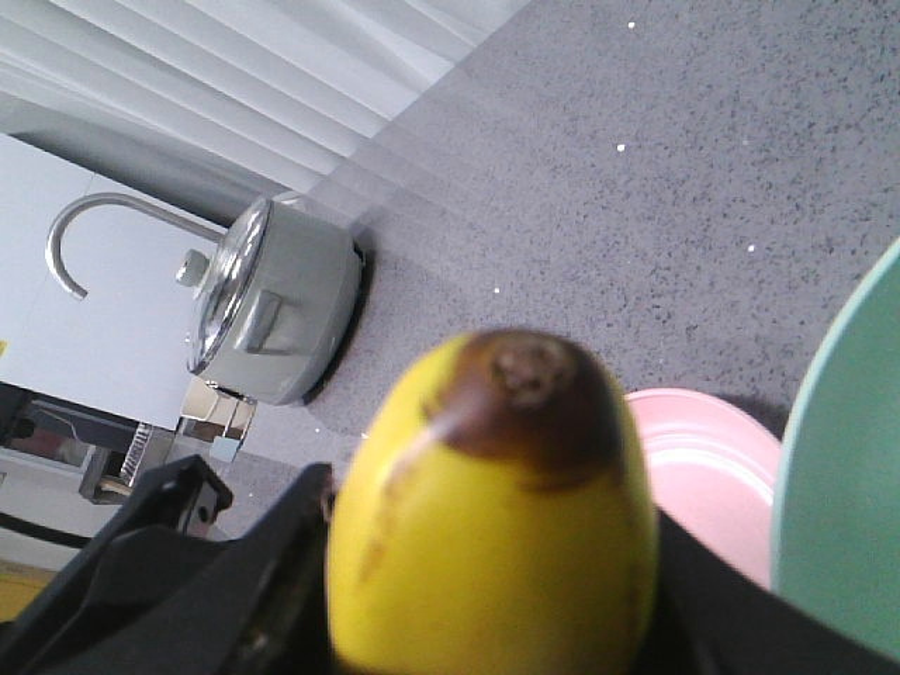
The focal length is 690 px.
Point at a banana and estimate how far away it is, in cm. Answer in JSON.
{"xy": [492, 537], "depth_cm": 6.5}
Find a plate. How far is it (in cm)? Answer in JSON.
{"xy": [710, 456], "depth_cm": 31.1}
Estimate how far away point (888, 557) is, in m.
0.174
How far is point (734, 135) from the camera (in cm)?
39.3
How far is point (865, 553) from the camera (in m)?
0.173
